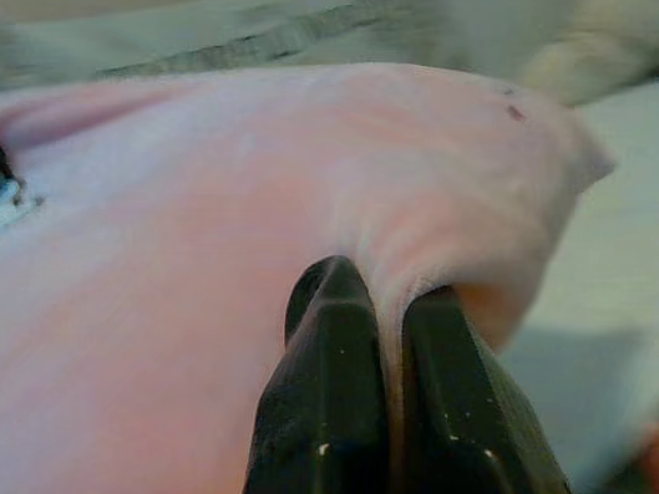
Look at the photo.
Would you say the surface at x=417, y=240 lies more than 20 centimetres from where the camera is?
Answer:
No.
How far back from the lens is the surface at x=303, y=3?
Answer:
102.5 centimetres.
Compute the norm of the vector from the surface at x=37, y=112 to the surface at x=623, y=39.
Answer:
102.8 centimetres.
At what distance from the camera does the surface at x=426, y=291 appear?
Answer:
7.7 centimetres.
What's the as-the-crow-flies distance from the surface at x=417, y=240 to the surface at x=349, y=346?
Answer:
2.8 centimetres.
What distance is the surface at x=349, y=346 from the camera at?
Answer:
6.6 centimetres.
